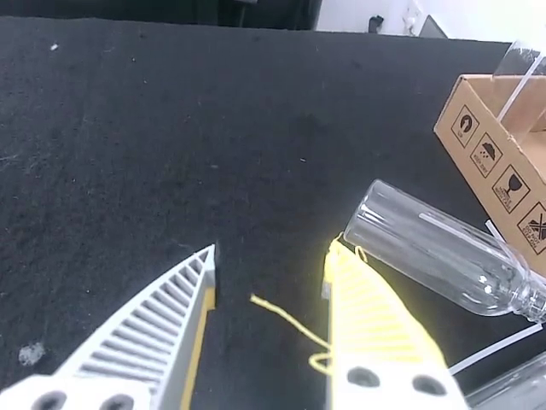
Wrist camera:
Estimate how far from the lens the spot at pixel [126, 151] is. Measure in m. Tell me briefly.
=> Estimated at 0.291 meters.
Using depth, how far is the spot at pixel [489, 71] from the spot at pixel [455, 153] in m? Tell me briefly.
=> roughly 0.166 meters
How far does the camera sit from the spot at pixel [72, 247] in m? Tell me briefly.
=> The camera is 0.232 meters from the spot at pixel [72, 247].
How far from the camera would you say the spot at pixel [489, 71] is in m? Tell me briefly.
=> 0.418 meters, roughly.
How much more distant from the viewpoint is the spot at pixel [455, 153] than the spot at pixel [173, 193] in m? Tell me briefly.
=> Roughly 0.051 meters.
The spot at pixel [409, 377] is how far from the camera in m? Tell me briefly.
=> 0.077 meters from the camera.
